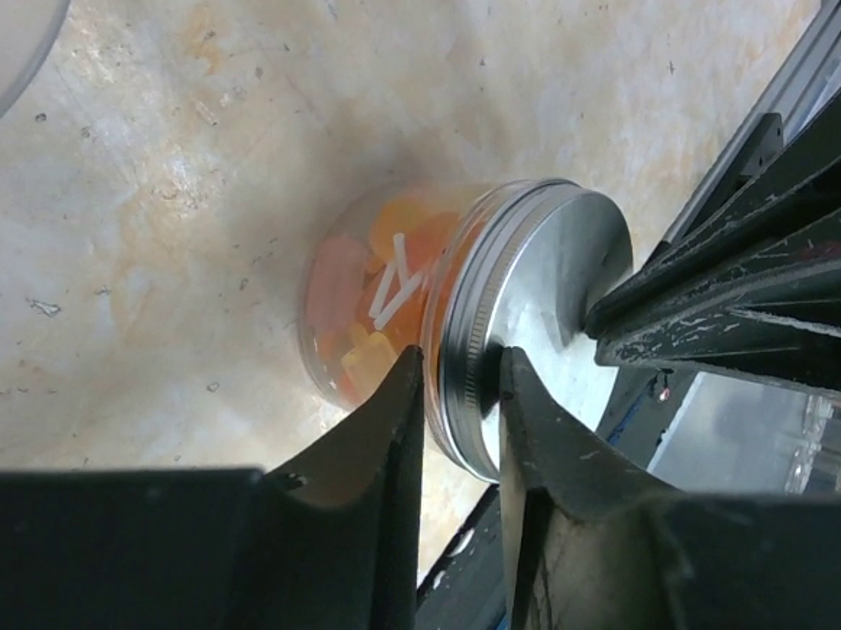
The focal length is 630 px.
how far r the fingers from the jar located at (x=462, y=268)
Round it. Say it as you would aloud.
Two centimetres.

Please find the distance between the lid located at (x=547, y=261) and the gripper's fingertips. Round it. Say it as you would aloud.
Three centimetres.

